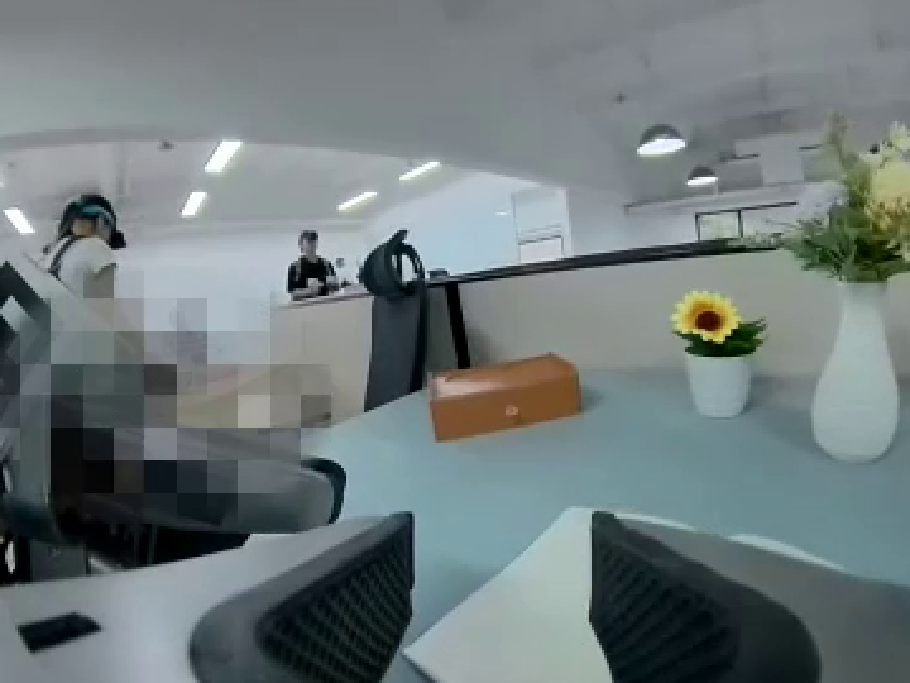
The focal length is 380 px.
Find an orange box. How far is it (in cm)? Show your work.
Position in the image: (509, 395)
Edges: (431, 410), (578, 380)
Size in pixels = √((578 - 431)² + (410 - 380)²) = 150 px
Physical size ≈ 23.6 cm
Distance = focal length · physical size / size in pixels = 380 · 23.6 / 150 = 59.8 cm
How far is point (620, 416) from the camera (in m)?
0.58
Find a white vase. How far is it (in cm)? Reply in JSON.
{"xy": [835, 418], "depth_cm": 34.1}
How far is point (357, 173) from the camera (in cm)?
476.8
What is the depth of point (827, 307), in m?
0.56
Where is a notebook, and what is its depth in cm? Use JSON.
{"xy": [514, 651], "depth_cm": 20.8}
